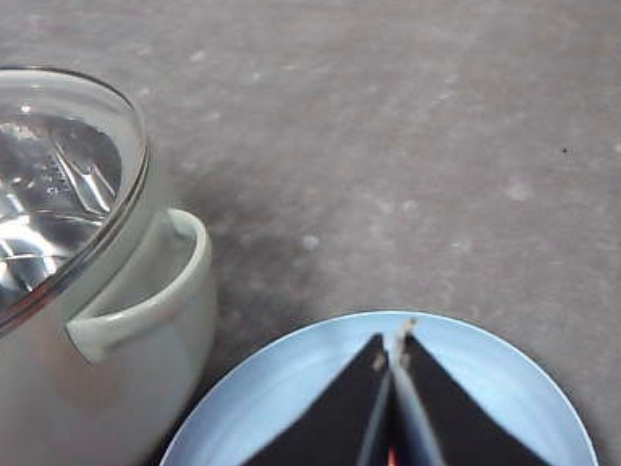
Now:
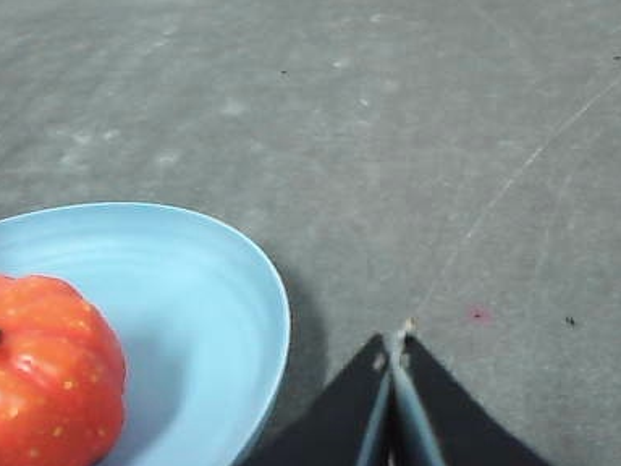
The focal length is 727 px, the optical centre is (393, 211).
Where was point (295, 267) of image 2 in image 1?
[588, 405]
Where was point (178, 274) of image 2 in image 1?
[486, 393]
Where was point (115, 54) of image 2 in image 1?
[404, 103]
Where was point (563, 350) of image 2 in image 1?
out of view
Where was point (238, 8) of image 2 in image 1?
[516, 57]
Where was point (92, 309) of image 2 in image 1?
out of view
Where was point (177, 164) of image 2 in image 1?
[470, 253]
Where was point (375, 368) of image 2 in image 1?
on the gripper
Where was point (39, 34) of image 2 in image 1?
[335, 67]
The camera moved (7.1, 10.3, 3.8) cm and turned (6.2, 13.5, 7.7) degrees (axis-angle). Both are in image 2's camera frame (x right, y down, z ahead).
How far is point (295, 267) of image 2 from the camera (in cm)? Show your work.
Match in image 1: (588, 405)
Lens distortion: small
With the camera's turn undone = (588, 405) rotated by (-6.2, -13.5, -7.7) degrees = (445, 466)
Parallax in y = 466 - 267 = 199 px
Pixels from centre = 466 - 211 = 255 px
Depth = (focal length * move down - pixels from centre * move ahead) / parallax = (727 * 10.3 - 255 * 3.8) / 199 = (7488.1 - 969) / 199 = 6519.1 / 199 = 32.8 cm
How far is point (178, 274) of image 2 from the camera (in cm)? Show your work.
Match in image 1: (486, 393)
Lens distortion: small
With the camera's turn undone = (486, 393) rotated by (-6.2, -13.5, -7.7) degrees = (344, 475)
Parallax in y = 475 - 274 = 201 px
Pixels from centre = 475 - 211 = 264 px
Depth = (focal length * move down - pixels from centre * move ahead) / parallax = (727 * 10.3 - 264 * 3.8) / 201 = (7488.1 - 1003.2) / 201 = 6484.9 / 201 = 32.3 cm
